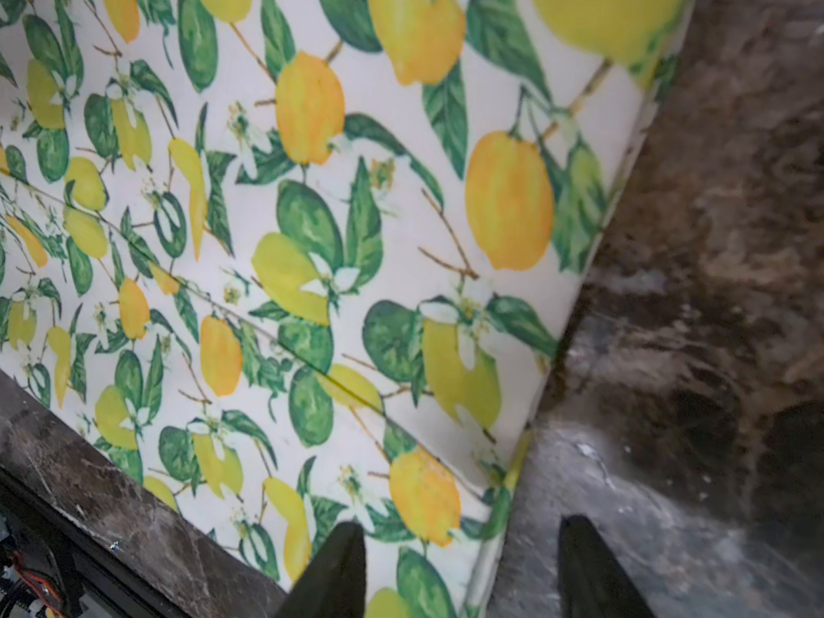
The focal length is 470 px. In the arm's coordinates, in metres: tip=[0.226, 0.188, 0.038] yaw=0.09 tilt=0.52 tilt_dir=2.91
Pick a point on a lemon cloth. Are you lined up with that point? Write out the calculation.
Lemon cloth: at (261, 117)
Going straight down, the gripper lands at: (491, 500)
Offset right in the image ≈ -0.065 m
Offset up in the image ≈ 0.077 m
Image right, in the arm's axes = (cos(yaw), sin(yaw)) = (cos(0.09), sin(0.09)) = (0.996, 0.090)
Image up, in the arm's axes = (-sin(yaw), cos(yaw)) = (-0.090, 0.996)
Move = offset right × image right + offset up × image up = -0.065 × (0.996, 0.090) + 0.077 × (-0.090, 0.996) = (-0.072, 0.071) m
Target = tip + move = (0.226, 0.188) + (-0.072, 0.071) = (0.154, 0.259) m
Distance to move = √((-0.072)² + 0.071²) = 0.101 m
Lined up (within 0.02 m)? 0.101 ≥ 0.02, so no
